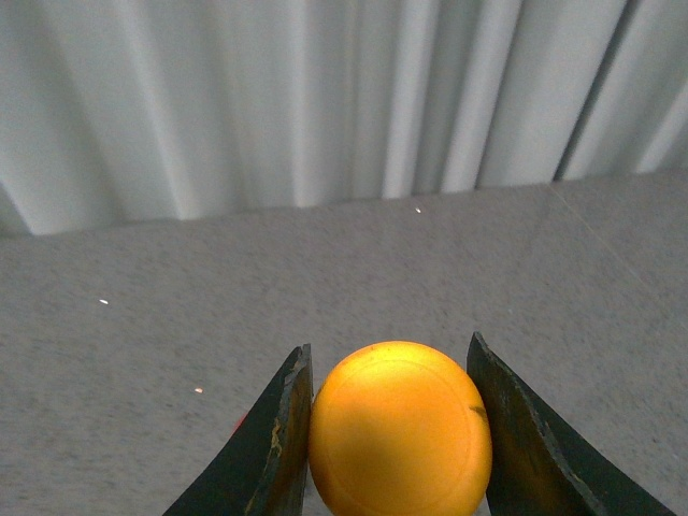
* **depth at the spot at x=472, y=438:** 8 centimeters.
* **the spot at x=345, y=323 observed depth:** 40 centimeters.
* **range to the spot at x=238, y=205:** 53 centimeters.
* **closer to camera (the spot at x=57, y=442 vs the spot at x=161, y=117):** The spot at x=57, y=442.
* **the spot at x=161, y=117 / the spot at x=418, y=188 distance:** 32 centimeters.
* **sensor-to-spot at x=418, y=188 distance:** 57 centimeters.
